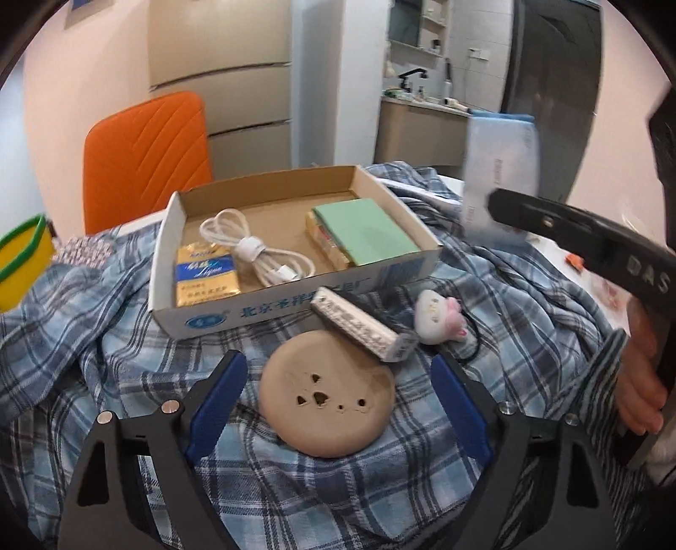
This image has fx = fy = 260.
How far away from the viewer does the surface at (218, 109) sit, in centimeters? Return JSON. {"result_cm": 69.6}
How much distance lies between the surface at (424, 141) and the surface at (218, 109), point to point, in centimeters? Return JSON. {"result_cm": 114.2}
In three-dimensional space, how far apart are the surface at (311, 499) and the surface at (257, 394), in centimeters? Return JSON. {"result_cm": 7.1}
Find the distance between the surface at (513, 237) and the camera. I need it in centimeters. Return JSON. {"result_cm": 12.2}
